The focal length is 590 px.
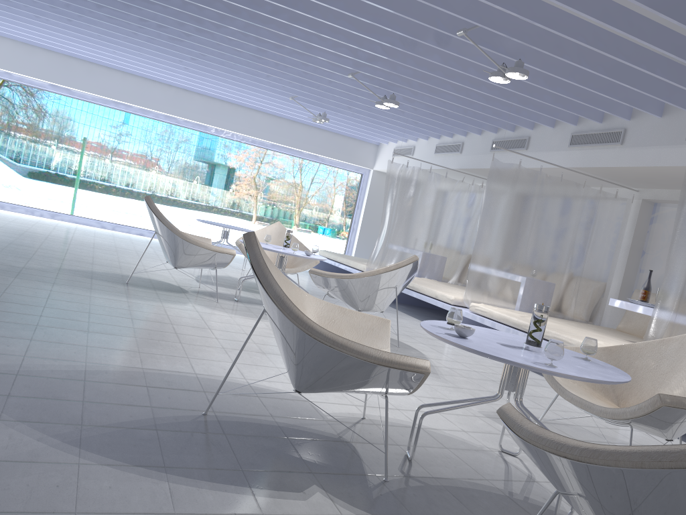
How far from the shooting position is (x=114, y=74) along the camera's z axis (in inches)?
358

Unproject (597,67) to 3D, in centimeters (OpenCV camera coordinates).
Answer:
(198, -148, 463)

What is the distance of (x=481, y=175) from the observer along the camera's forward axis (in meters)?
8.51

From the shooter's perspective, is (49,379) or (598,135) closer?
(49,379)

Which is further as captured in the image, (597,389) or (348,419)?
(597,389)

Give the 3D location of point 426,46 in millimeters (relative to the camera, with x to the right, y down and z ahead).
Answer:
(732, -1848, 5212)

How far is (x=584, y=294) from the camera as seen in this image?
6.65 metres

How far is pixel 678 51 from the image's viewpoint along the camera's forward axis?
4.00 m

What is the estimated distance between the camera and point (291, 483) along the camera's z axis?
6.36ft

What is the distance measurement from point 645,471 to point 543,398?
3042 millimetres

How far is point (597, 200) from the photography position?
653cm

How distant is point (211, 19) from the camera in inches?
217

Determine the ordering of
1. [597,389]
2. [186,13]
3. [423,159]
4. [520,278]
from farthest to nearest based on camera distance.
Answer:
[423,159], [520,278], [186,13], [597,389]

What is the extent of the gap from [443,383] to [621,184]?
4107mm

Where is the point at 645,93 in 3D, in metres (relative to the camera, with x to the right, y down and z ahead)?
(2.48, -1.34, 4.87)

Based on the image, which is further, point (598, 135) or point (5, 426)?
point (598, 135)

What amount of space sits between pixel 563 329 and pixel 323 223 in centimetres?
795

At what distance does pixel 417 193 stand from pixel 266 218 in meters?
4.76

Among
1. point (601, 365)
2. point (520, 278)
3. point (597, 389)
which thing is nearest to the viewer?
point (601, 365)

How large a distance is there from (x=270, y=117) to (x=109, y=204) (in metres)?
3.50

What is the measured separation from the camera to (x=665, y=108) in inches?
213

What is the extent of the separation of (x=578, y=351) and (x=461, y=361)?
5.23ft

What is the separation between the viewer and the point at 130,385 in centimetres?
253
